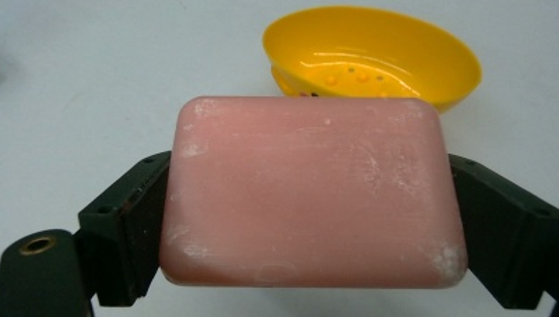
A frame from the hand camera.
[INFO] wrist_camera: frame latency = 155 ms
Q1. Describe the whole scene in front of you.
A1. A pink, rounded rectangular block that looks like a bar of soap is held between two dark gripper jaws. Behind it, a shiny yellow oval dish with small holes in its bottom sits on a plain, pale surface.

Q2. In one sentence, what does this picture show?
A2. The picture shows a gripper holding a pink bar that looks like soap, with a yellow oval dish behind it on a pale surface.

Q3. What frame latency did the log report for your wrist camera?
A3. The log reported a frame latency of 155 ms.

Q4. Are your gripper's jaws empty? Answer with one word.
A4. No

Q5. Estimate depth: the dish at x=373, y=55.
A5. about 20.4 cm

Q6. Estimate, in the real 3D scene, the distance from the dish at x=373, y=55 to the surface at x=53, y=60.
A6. about 31.6 cm

